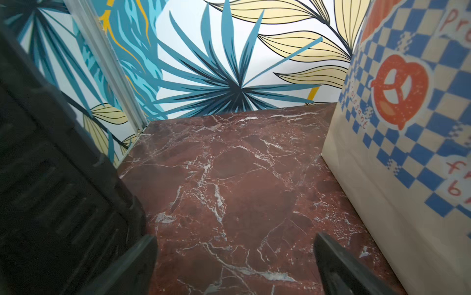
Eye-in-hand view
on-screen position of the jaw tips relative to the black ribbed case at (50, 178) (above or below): Below.
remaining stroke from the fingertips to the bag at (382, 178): 6.9 centimeters.
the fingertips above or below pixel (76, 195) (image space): Below.
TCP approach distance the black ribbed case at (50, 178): 3.3 centimeters.
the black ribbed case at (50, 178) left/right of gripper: Left.
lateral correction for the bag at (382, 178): Right.
